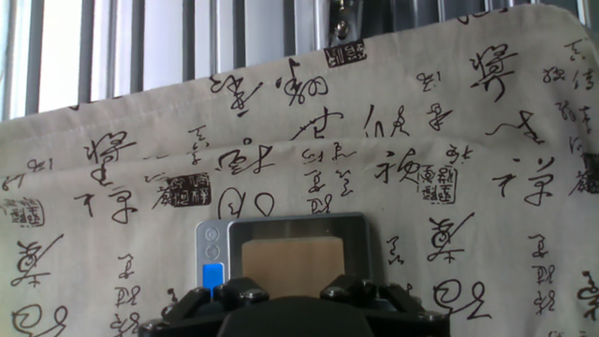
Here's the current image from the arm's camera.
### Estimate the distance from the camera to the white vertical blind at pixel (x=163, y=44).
326 mm

